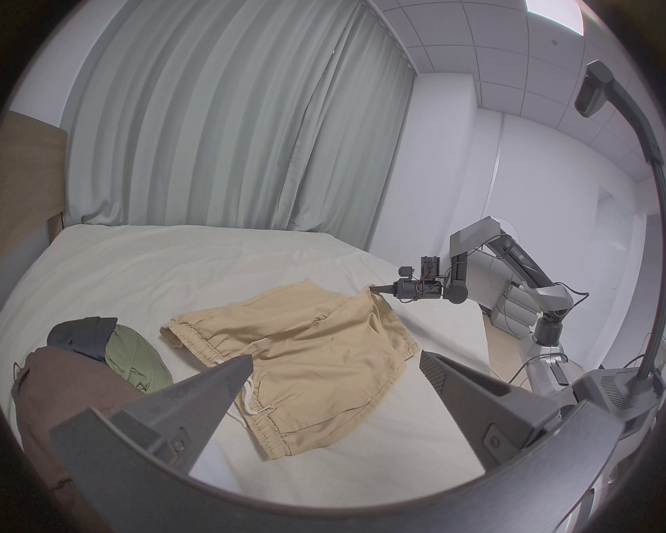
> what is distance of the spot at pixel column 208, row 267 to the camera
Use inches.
20.4 in.
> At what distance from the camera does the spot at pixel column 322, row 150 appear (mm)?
1297 mm.
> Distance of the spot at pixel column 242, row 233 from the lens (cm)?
100.2 cm.
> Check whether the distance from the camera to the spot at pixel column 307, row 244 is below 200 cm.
Yes.
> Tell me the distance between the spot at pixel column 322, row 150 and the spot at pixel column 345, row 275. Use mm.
1103 mm.
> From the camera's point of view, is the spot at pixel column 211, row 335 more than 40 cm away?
No.
